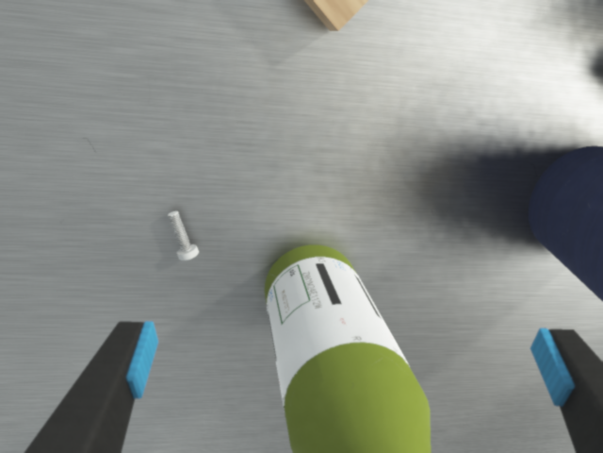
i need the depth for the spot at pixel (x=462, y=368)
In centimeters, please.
29 cm.
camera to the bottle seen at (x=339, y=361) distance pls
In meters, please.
0.16 m.
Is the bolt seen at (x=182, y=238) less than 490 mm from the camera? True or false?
True.
